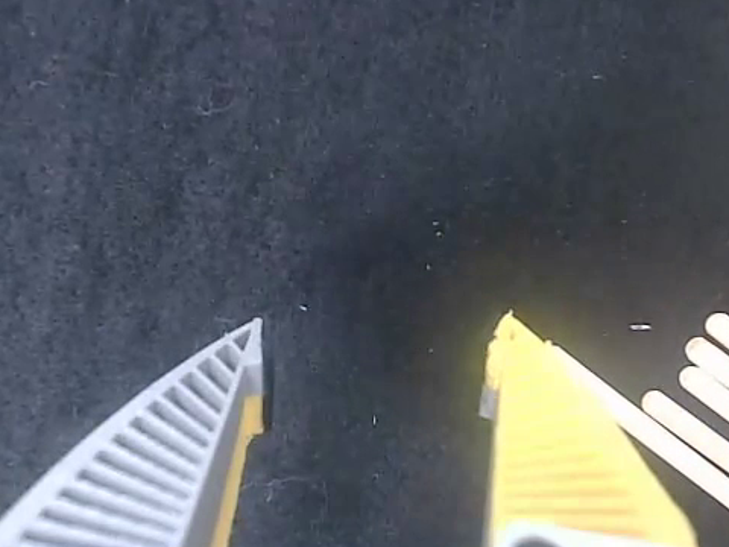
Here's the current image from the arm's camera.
More than 2.6 inches between the camera and the spot at (x=640, y=189)?
Answer: Yes
Tell me how far it is between the spot at (x=590, y=142) and the spot at (x=640, y=189). Reply in plain English.
Answer: Straight-line distance, the spot at (x=590, y=142) to the spot at (x=640, y=189): 0.6 inches.
How far from the camera would you say the spot at (x=55, y=134) is? Reply in plain English.
Answer: The spot at (x=55, y=134) lies at roughly 5.7 inches from the camera.
Give the depth of the spot at (x=313, y=43) relative to the camera. Reply in plain English.
Answer: The camera is separated from the spot at (x=313, y=43) by 5.6 inches.
depth of the spot at (x=590, y=142)
Reply in plain English.
Answer: The spot at (x=590, y=142) is at a depth of 5.8 inches.
What depth does the camera see the spot at (x=339, y=342) at? Reply in plain English.
Answer: The distance between the lens and the spot at (x=339, y=342) is 6.1 inches.
Camera distance of the spot at (x=436, y=34)? Reply in plain English.
Answer: In this image, the depth of the spot at (x=436, y=34) is roughly 5.6 inches.
Report the depth value at the spot at (x=375, y=172). Reply in plain English.
Answer: From where the picture was taken, the spot at (x=375, y=172) is about 5.8 inches away.
